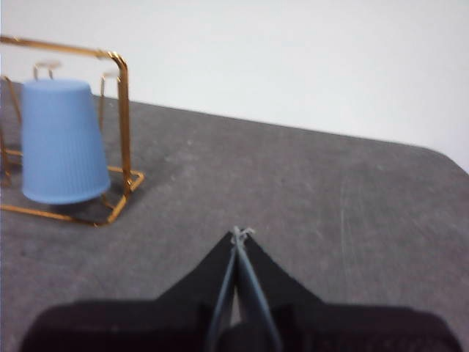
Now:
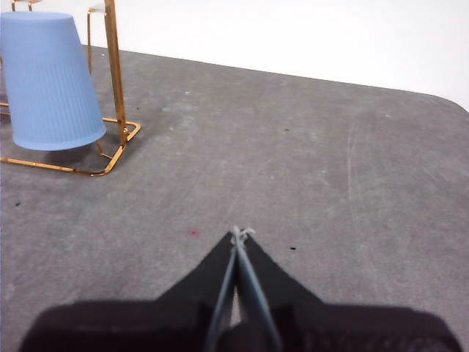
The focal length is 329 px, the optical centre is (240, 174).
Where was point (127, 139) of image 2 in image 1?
[131, 189]
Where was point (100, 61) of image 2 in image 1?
[109, 111]
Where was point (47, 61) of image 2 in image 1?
[63, 123]
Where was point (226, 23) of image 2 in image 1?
[227, 79]
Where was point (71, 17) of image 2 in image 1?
[88, 86]
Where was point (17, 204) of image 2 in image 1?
[22, 254]
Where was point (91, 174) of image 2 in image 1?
[95, 224]
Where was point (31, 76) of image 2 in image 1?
[47, 136]
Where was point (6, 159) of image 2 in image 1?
[13, 208]
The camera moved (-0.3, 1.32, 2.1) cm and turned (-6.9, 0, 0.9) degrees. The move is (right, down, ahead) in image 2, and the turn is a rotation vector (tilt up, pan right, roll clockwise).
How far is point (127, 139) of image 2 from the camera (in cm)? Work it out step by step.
In image 1: (131, 189)
Lens distortion: small
Without the rotation = (131, 189) rotated by (6.9, 0, -0.9) degrees = (131, 151)
Parallax in y = 151 - 139 = 12 px
Pixels from centre = 151 - 174 = -23 px
Depth = (focal length * move down - pixels from centre * move ahead) / parallax = (329 * 1.32 - (-23) * 2.1) / 12 = (434.28 - (-48.3)) / 12 = 482.58 / 12 = 40.2 cm
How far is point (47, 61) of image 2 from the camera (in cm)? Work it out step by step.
In image 1: (63, 123)
Lens distortion: small
Without the rotation = (63, 123) rotated by (6.9, 0, -0.9) degrees = (57, 84)
Parallax in y = 84 - 61 = 23 px
Pixels from centre = 84 - 174 = -90 px
Depth = (focal length * move down - pixels from centre * move ahead) / parallax = (329 * 1.32 - (-90) * 2.1) / 23 = (434.28 - (-189)) / 23 = 623.28 / 23 = 27.1 cm
